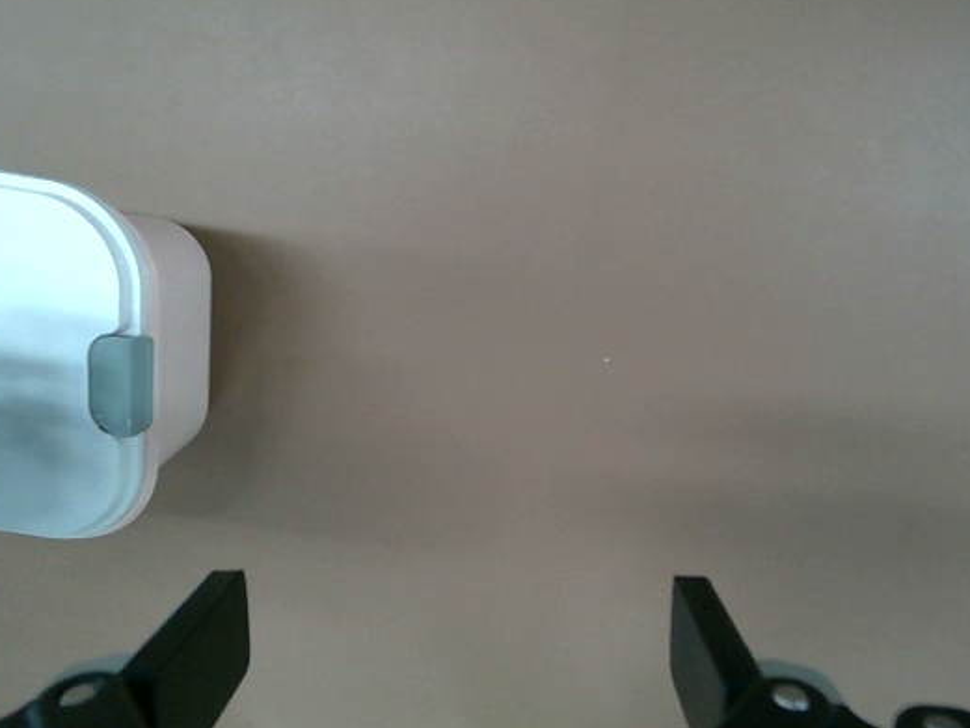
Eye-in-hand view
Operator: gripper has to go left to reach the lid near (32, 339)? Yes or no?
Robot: Yes
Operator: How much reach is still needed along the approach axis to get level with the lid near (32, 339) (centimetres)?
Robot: 29
